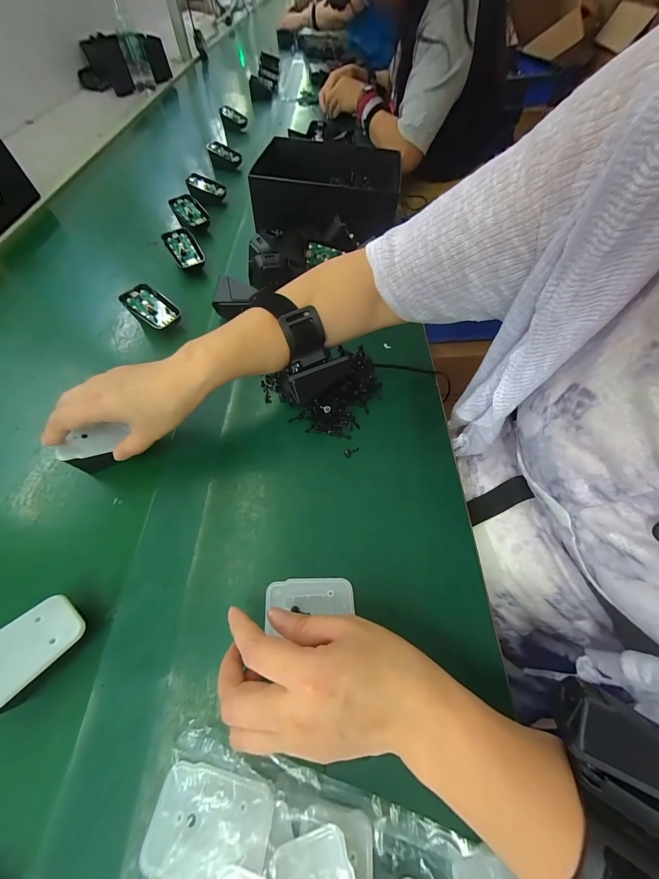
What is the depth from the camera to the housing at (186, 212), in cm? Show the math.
Edge pixels: (179, 196), (200, 228)
True size parallel to the image plane: about 6.8 cm
Size in the image = sqrt((200 - 179)^2 + (228 - 196)^2) = 38 px
Focal length: about 300 px
Depth = focal length * true size / size in the image = 300 * 6.8 / 38 = 53.7 cm
